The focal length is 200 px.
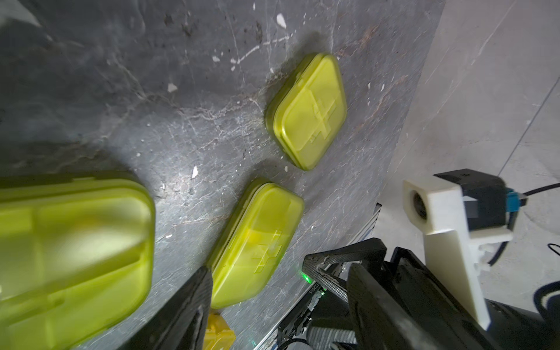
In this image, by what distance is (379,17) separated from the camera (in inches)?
7.85

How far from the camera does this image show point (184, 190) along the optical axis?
0.116 metres

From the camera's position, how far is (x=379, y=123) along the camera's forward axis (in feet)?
1.022

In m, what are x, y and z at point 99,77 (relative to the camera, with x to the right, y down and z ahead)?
(-0.068, -0.032, 0.074)

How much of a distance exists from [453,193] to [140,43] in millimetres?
172

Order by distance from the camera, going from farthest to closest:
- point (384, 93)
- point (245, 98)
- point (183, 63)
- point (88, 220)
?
point (384, 93)
point (245, 98)
point (183, 63)
point (88, 220)

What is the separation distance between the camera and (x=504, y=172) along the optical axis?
1.245ft

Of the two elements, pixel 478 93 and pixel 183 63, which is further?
pixel 478 93

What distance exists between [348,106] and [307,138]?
10.2cm

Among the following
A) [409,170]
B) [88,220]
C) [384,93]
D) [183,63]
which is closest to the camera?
[88,220]

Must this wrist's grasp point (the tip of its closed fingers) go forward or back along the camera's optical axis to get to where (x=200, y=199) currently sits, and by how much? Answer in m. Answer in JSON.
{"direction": "forward", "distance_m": 0.031}

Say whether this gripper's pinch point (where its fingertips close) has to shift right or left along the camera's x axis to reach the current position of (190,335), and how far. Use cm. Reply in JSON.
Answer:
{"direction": "left", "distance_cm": 3.6}

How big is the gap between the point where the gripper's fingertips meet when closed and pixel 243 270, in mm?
65

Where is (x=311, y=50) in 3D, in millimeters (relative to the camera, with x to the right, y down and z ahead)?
(25, -83, 149)

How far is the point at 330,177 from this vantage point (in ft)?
0.830

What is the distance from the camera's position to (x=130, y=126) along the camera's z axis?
3.39 inches

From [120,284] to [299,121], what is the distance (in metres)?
0.125

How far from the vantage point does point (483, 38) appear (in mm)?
352

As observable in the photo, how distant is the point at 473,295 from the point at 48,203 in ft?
0.657

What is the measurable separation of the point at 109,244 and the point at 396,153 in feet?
1.856

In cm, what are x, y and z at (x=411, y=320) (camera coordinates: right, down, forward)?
(4.4, 4.8, 6.5)

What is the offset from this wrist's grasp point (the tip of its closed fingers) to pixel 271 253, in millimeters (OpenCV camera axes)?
(-6, 19, 75)

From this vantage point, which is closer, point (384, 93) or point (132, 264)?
point (132, 264)

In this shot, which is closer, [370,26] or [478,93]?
[370,26]

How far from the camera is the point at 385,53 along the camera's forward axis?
0.239 metres

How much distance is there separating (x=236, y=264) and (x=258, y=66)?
0.127 meters

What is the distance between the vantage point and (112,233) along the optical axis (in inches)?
3.01
